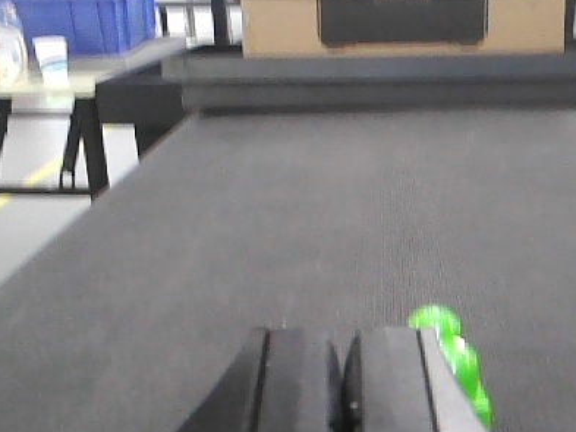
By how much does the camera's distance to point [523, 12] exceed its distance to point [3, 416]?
approx. 567 millimetres

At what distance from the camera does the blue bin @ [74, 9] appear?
approx. 1638 millimetres

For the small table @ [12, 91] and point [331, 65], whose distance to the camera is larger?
the small table @ [12, 91]

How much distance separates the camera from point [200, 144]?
approx. 908 millimetres

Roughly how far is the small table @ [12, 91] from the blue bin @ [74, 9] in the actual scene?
approx. 257 millimetres

